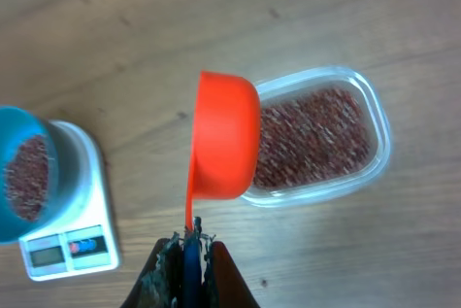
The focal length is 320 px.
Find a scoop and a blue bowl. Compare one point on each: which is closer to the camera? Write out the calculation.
Scoop: pixel (226, 121), depth ≈ 13.0 cm
Blue bowl: pixel (6, 126), depth ≈ 42.5 cm
Depths: 13.0 < 42.5
Answer: scoop
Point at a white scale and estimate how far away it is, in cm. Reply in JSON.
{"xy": [69, 249], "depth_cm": 43.8}
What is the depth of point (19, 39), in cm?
53.4
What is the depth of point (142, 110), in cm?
44.1
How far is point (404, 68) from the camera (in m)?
0.34
